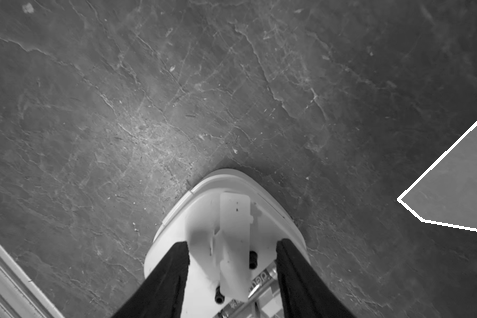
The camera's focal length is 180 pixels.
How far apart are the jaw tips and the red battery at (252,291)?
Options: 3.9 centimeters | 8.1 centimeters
3.9 centimeters
